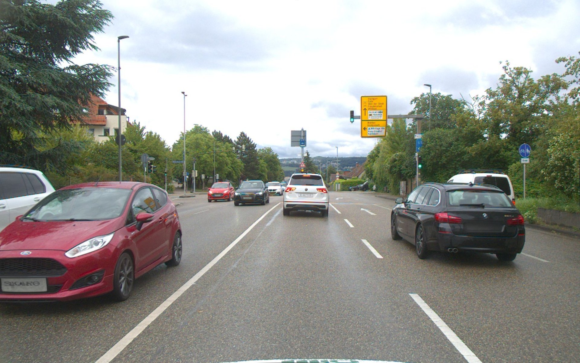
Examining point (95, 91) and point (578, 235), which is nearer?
point (578, 235)

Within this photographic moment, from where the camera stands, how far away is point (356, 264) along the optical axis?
29.1ft

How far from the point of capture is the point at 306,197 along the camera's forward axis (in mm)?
18698

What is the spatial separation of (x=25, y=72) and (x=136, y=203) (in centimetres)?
1387

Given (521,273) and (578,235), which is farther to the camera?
(578,235)

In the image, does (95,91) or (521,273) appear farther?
(95,91)

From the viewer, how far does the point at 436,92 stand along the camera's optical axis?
3981 cm

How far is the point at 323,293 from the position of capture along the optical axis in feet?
21.5

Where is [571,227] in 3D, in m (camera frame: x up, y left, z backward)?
(-1.50, -8.87, -15.65)

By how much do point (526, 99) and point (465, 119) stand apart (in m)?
4.14

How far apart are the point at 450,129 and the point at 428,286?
31.3 meters

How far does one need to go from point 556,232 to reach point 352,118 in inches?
883

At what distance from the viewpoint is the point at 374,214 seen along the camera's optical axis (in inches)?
832

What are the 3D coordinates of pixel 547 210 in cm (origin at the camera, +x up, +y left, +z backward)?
(-109, -911, -1759)

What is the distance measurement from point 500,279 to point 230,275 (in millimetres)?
4283

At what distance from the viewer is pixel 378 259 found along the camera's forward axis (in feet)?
30.8

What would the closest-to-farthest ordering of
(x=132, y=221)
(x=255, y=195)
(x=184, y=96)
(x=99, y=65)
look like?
(x=132, y=221)
(x=99, y=65)
(x=255, y=195)
(x=184, y=96)

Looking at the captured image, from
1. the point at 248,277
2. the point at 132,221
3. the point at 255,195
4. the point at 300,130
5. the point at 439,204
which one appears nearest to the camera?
the point at 132,221

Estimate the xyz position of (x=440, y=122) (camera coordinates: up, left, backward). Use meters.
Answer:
(4.10, -11.18, -37.47)

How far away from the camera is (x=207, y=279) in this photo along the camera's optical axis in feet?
24.3

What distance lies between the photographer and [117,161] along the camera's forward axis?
3207cm

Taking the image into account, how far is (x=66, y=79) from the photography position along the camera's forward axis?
20.3 m

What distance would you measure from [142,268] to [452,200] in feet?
17.4
